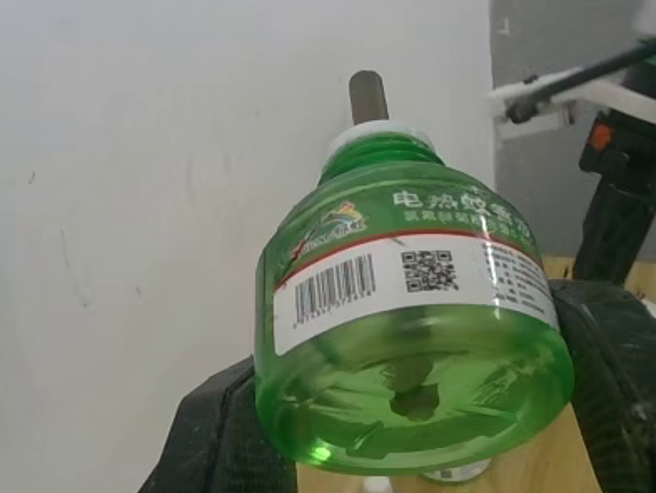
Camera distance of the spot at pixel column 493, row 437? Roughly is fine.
Along the camera's viewing axis, the spot at pixel column 493, row 437 is 9cm out.
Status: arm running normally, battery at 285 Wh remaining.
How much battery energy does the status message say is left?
The status message says 285 Wh remain.
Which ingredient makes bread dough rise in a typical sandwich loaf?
Yeast
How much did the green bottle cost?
I can't tell the price from this photo.
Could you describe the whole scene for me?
A green, see-through bottle with a dark rod sticking out of its white neck is held between two dark gripper fingers. Its label has Chinese text, a barcode and a QR code. Behind it are a pale wall, a grey area with some black and white equipment on the right, and a light wooden surface below.
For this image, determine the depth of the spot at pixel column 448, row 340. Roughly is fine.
The depth at the spot at pixel column 448, row 340 is 8cm.
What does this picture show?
It shows a labelled green bottle gripped between two dark fingers in front of a pale wall.
